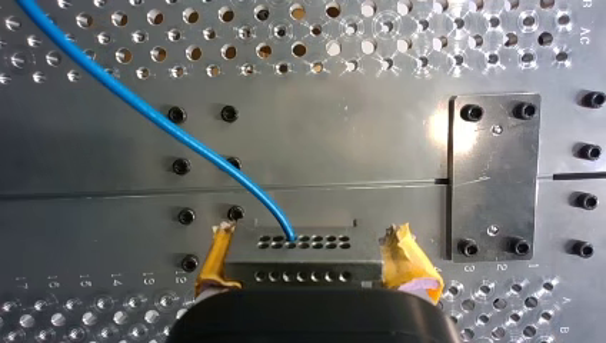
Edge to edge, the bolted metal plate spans 50 millimeters.
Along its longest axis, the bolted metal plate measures 99 millimeters.
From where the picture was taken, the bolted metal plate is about 255 millimeters away.
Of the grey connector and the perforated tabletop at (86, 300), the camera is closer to the grey connector.
